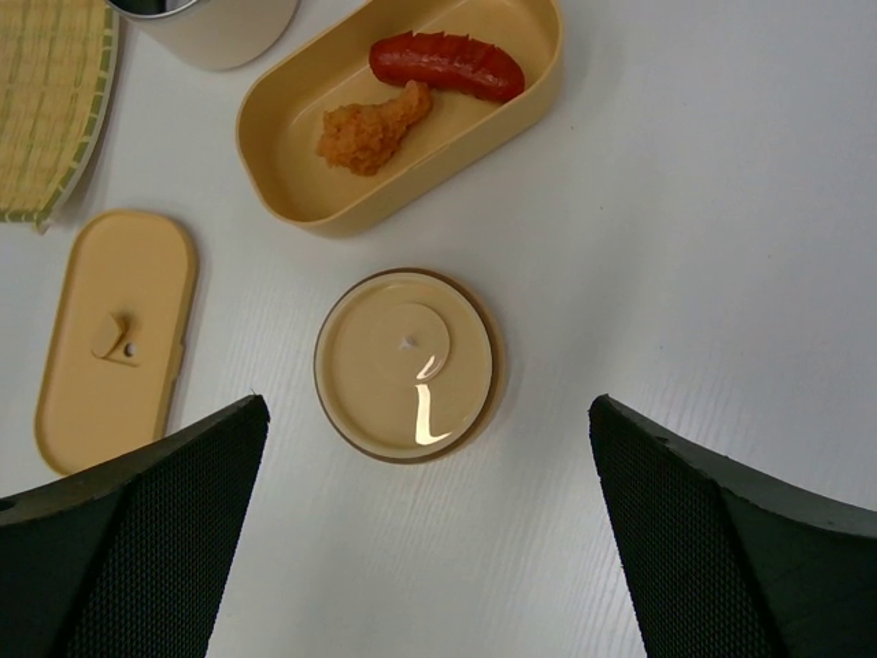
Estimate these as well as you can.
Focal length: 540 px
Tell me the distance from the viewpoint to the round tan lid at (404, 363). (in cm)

around 30.4 cm

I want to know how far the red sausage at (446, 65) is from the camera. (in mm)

around 293 mm

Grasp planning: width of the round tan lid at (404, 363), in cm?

around 10.7 cm

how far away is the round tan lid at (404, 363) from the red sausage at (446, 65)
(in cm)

around 16.7 cm

